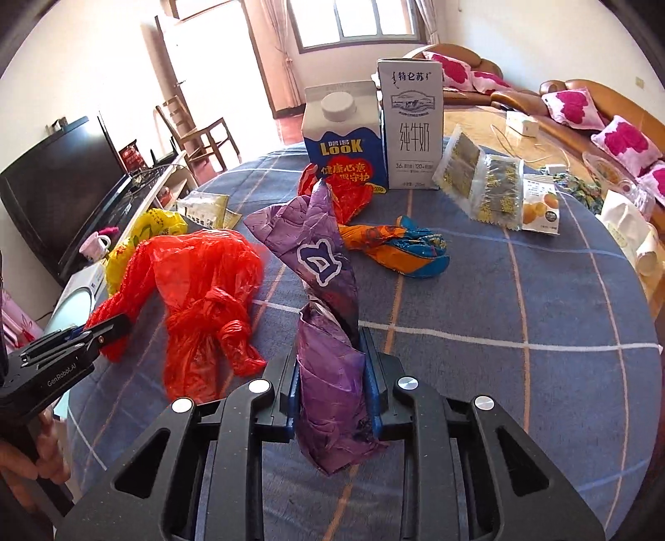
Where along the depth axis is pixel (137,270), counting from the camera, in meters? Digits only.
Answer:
0.180
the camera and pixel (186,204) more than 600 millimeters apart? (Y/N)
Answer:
N
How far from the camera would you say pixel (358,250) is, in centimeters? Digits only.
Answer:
19.8
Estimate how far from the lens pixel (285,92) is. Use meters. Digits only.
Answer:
2.745
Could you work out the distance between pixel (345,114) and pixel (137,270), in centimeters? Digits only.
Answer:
22.6
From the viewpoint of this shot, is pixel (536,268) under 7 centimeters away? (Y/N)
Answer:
N
